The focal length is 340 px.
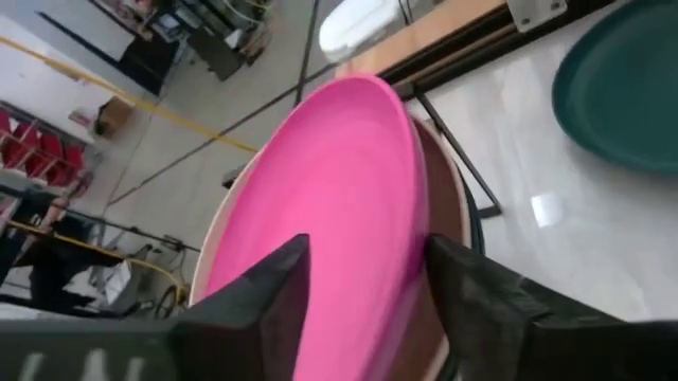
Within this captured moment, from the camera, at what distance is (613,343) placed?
0.042 meters

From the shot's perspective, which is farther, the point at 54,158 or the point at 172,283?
the point at 54,158

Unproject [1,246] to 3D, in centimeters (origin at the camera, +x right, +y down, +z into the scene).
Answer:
(-209.1, 32.1, 208.8)

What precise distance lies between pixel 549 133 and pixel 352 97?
0.764 feet

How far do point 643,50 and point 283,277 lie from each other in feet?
1.259

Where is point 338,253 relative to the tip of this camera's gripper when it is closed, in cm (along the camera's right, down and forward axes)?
(-1.2, 1.4, 8.1)

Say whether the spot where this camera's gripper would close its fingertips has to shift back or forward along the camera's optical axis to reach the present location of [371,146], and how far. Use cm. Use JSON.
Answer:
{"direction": "forward", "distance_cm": 8.0}

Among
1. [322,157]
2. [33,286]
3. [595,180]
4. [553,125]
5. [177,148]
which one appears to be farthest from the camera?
[177,148]

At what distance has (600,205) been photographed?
27.6 centimetres

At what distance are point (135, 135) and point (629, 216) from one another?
19.510 ft

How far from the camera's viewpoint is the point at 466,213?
0.132 metres

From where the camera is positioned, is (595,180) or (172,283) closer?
(595,180)

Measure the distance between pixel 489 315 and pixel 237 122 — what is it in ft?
10.194

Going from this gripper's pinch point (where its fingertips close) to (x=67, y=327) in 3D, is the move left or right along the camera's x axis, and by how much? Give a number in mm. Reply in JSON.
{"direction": "left", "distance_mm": 39}

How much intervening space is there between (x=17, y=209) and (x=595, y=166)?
2.858 metres

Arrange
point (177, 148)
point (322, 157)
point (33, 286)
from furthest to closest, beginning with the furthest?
point (177, 148)
point (33, 286)
point (322, 157)

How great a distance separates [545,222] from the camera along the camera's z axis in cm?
29.7

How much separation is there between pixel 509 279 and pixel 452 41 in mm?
456

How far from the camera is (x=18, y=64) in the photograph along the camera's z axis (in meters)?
4.914

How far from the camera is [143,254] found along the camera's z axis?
107.29 inches

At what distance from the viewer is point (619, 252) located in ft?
0.835

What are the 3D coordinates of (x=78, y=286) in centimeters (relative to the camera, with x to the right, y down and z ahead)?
(-202.9, 71.4, 261.6)

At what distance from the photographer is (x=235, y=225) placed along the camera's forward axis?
0.823ft

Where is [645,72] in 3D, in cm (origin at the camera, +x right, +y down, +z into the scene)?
(26.0, -10.4, 29.0)

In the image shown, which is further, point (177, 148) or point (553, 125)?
point (177, 148)

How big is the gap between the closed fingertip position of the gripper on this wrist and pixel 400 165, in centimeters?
6.3

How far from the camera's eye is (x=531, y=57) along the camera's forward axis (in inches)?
15.06
